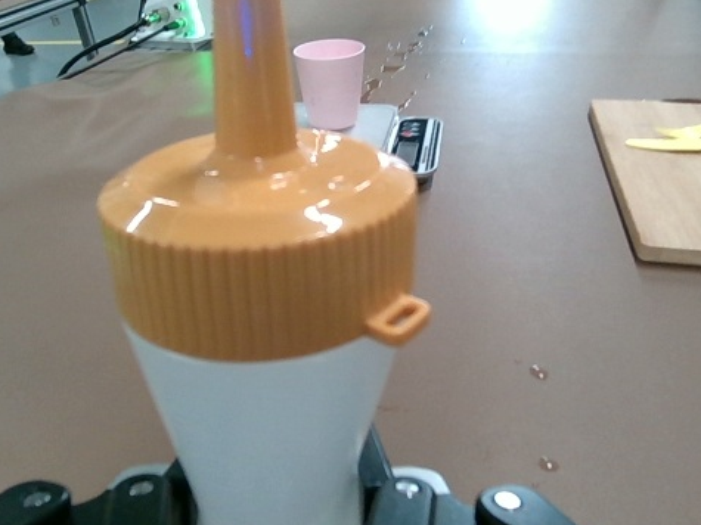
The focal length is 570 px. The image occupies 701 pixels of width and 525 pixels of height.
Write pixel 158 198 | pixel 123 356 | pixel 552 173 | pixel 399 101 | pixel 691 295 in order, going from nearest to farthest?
pixel 158 198, pixel 123 356, pixel 691 295, pixel 552 173, pixel 399 101

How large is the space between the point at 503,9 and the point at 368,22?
29.4cm

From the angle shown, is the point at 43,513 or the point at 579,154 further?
the point at 579,154

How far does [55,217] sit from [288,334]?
0.583 meters

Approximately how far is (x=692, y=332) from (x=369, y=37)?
2.739 ft

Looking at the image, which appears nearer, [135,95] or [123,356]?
[123,356]

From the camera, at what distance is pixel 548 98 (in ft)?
2.545

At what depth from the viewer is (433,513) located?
0.370 ft

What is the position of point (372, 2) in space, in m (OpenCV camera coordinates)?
(0.052, -0.613, 1.314)

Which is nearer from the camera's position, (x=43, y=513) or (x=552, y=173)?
(x=43, y=513)

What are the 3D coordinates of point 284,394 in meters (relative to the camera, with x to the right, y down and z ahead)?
(-0.010, 0.019, 0.084)

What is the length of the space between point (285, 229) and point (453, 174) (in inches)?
21.97

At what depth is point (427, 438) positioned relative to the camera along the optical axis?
1.139ft

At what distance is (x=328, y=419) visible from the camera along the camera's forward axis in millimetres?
92

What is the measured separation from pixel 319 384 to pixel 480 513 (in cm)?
4.9

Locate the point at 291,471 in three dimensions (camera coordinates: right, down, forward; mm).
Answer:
(-10, 34, 95)

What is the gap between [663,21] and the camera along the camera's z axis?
41.78 inches

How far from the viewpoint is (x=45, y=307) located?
46.1 cm

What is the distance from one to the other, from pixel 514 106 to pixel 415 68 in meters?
0.213

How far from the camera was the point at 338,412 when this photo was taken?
0.093 meters

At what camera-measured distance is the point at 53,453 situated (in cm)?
34.8

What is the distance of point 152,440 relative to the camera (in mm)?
353

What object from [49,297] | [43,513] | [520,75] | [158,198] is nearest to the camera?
[158,198]
